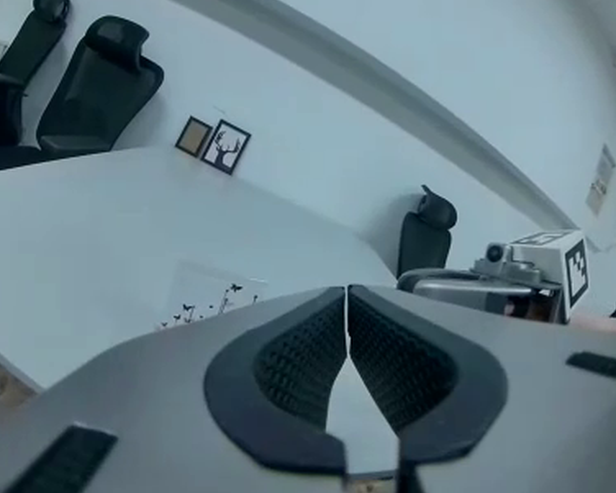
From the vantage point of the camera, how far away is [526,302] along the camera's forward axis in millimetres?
160

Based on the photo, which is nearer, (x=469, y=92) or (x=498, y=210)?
(x=469, y=92)

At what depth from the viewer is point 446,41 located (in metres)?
0.694

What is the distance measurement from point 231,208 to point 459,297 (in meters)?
0.682

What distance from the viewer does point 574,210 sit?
116.7 centimetres

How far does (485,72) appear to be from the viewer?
75.6 cm

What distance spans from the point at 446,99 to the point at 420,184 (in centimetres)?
43.5

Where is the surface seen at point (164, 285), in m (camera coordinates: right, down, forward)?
(-0.216, 0.067, 0.370)

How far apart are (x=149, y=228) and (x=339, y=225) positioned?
0.828 metres

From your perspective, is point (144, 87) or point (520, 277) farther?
point (144, 87)

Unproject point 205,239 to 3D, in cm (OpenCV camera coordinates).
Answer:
(-22.0, -0.8, 53.5)

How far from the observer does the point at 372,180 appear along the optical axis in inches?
42.87

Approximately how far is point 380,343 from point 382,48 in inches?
40.39

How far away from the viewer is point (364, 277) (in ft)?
2.505

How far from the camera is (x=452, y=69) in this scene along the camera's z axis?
2.455 ft

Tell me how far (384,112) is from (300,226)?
0.640 meters

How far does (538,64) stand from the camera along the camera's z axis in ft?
2.400

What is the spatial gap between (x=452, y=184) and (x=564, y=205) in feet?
3.083

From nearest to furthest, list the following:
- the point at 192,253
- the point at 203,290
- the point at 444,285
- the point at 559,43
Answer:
the point at 444,285 < the point at 203,290 < the point at 192,253 < the point at 559,43

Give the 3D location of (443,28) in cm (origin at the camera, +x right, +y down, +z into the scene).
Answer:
(56.0, -89.2, 66.8)

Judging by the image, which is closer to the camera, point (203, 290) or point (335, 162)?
point (203, 290)

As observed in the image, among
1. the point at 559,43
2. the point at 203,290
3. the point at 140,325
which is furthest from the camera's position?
the point at 559,43

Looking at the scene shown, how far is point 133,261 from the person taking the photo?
371 mm
